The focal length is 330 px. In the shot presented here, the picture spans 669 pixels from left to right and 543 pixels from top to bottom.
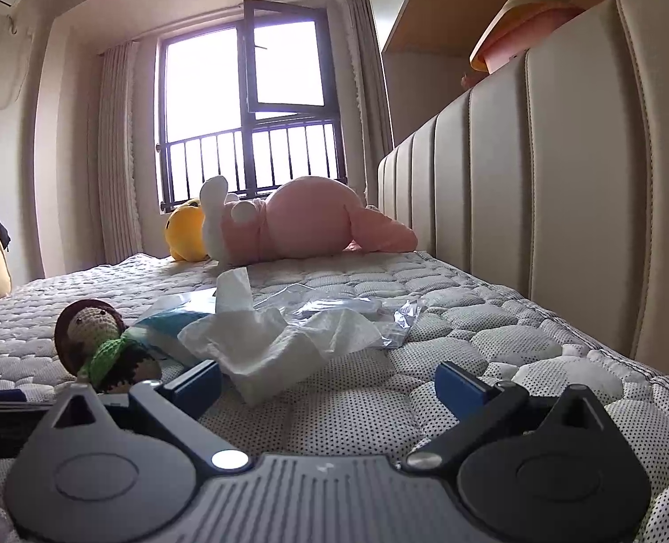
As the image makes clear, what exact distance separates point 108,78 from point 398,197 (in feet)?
8.244

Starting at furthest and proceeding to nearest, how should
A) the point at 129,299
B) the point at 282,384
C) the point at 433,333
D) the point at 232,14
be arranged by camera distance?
the point at 232,14
the point at 129,299
the point at 433,333
the point at 282,384

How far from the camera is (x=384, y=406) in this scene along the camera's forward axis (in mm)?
176

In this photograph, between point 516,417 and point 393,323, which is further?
point 393,323

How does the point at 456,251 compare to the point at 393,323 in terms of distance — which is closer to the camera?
the point at 393,323

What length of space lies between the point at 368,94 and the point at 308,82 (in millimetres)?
449

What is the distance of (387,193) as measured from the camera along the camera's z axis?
1.193 metres

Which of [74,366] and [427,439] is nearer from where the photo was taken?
[427,439]

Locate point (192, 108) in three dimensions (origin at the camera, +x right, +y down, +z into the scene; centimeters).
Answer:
(-106.2, -125.3, 212.5)

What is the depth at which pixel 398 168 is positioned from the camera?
1.011 metres

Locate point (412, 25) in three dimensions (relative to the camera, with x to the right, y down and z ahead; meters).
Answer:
(0.315, -0.985, 1.019)

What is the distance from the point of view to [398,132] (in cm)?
134.7

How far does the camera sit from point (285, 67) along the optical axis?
2031mm

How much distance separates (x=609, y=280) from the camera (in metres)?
0.221

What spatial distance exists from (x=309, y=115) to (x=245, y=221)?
5.610ft

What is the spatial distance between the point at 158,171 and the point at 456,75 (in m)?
2.048

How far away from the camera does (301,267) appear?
2.222 feet

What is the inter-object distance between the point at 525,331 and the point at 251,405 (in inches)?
8.89

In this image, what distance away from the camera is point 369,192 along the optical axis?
2029 millimetres

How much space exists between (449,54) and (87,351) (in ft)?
5.534

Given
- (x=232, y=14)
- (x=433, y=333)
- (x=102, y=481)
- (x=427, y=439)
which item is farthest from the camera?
(x=232, y=14)

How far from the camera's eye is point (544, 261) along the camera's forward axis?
33.1 centimetres

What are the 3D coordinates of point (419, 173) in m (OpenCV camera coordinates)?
(0.216, -0.251, 0.799)
